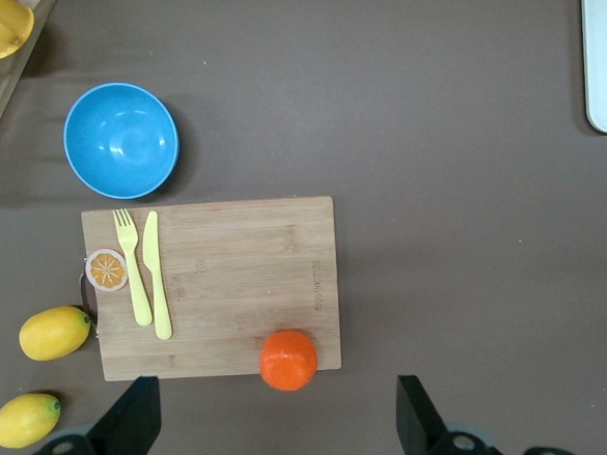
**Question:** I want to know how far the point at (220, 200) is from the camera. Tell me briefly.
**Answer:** 21.0 inches, roughly.

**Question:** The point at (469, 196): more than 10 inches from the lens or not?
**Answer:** yes

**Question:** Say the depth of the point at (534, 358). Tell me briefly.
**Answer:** Its depth is about 22.2 inches.

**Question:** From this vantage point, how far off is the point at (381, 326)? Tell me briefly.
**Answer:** About 21.9 inches.

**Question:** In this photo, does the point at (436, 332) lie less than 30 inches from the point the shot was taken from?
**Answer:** yes

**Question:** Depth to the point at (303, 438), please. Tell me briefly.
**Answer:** About 22.7 inches from the camera.

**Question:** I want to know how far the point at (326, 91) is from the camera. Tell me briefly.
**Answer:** Maybe 20.5 inches.

